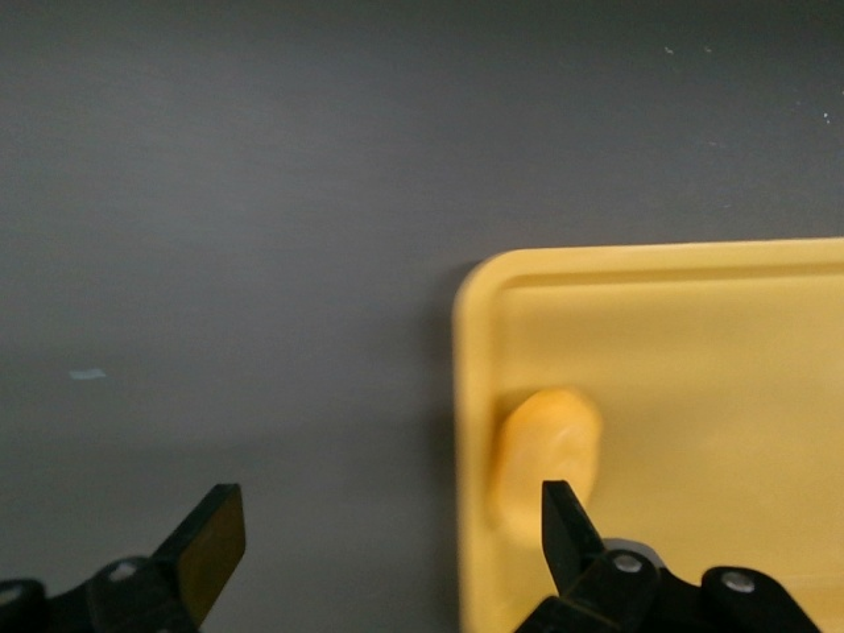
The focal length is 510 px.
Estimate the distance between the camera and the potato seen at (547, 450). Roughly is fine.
27cm
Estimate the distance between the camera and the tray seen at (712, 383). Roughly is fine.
32cm
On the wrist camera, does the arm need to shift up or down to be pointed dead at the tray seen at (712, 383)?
Up
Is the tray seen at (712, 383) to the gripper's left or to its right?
Right
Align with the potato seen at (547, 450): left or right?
Right
